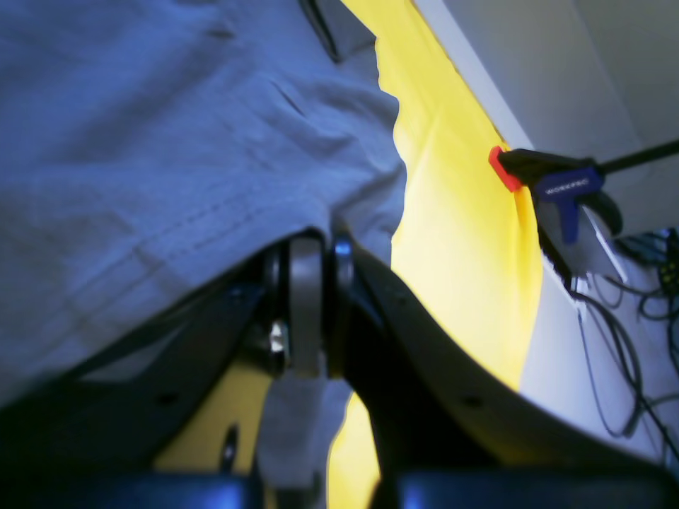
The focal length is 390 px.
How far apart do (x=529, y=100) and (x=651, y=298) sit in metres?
0.55

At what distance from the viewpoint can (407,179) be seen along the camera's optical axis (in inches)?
13.82

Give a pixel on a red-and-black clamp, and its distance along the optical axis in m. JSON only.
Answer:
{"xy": [551, 187], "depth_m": 0.456}

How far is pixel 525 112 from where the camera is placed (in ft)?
1.80

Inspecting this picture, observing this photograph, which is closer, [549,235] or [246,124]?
[246,124]

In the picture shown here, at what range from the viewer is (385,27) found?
15.00 inches

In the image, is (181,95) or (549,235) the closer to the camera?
(181,95)

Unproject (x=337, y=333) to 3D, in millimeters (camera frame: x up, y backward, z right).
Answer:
(-19, -96, -1)

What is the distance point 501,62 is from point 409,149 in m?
0.26

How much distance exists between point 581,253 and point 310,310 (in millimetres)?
542

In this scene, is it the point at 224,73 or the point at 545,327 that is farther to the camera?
the point at 545,327

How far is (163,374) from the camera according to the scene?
61mm

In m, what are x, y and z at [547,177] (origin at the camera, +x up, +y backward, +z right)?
(0.088, -0.454, 0.233)

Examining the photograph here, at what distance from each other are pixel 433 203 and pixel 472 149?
0.12 m

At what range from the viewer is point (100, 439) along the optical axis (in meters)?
0.05

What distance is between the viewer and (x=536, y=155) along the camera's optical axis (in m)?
0.45

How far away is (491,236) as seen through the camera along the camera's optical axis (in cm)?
43.9

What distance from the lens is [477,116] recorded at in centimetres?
47.7

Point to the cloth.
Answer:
[73,141]
